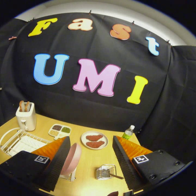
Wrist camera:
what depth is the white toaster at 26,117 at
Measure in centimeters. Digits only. 41.4
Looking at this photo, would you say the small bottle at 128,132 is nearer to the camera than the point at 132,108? Yes.
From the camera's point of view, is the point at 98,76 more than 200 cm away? No.
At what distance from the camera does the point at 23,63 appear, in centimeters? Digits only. 56.8
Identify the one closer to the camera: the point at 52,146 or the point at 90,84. point at 52,146
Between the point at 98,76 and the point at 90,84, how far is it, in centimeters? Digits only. 10.4
